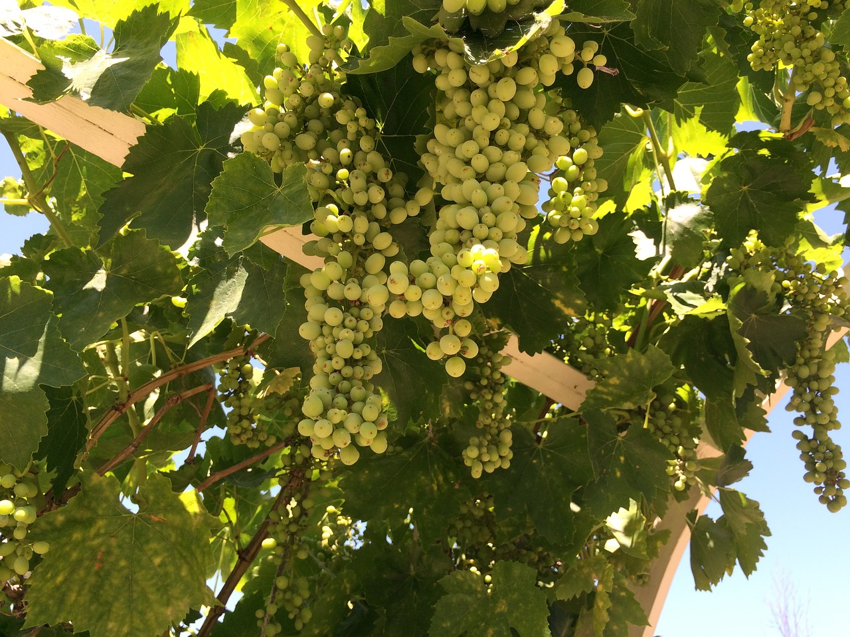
the bunch of green grapes at <488, 164> longest visible dimension ... 23.3 centimeters
the shaded leaf at <170, 176> long side ... 15.6 centimeters
the bunch of green grapes at <488, 164>-the shaded leaf at <170, 176> closer to camera ... The bunch of green grapes
the grape leaf at <117, 64> depth ... 79.0 centimeters
